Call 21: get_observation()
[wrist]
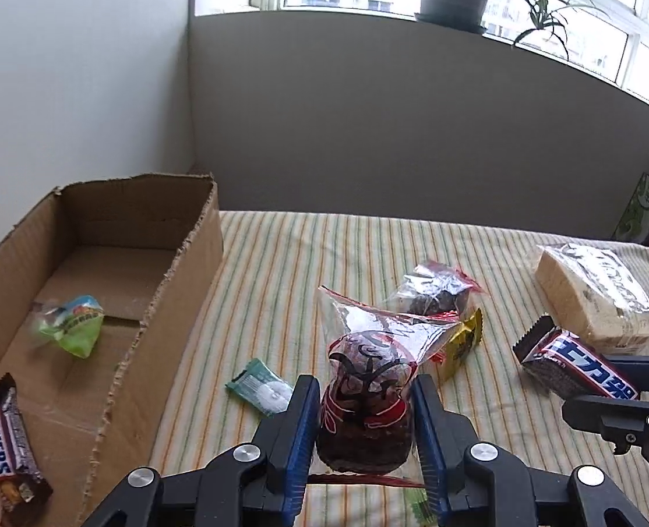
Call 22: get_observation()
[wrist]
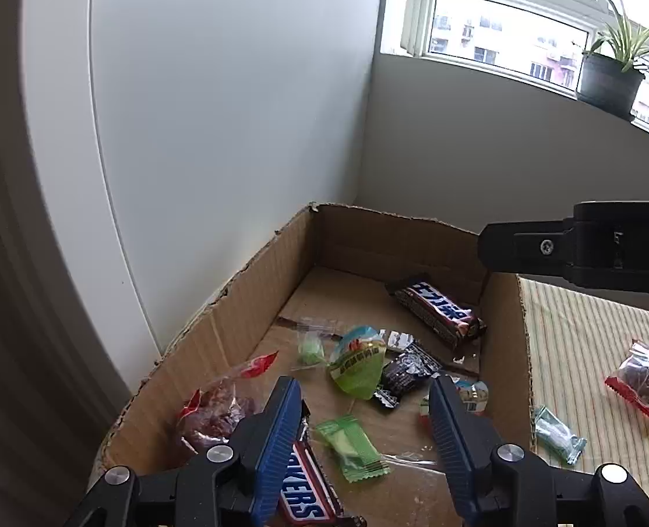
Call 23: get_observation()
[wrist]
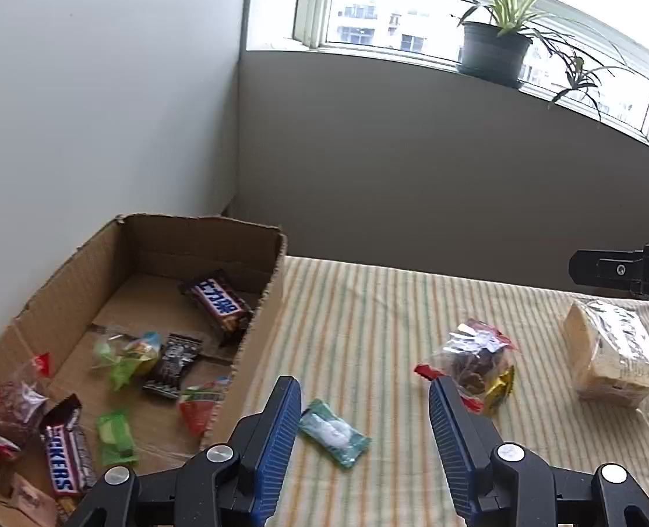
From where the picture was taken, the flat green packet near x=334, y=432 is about 0.199 metres away.
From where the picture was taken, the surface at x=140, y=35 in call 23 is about 0.311 metres away.
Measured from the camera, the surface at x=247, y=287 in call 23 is 0.302 metres away.
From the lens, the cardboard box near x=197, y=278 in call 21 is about 0.211 metres away.
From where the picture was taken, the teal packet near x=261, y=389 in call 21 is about 0.183 metres away.
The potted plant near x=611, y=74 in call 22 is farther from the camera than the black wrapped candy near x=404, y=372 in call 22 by 0.247 metres.
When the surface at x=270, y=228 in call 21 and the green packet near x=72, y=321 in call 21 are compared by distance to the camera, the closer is the green packet near x=72, y=321 in call 21.
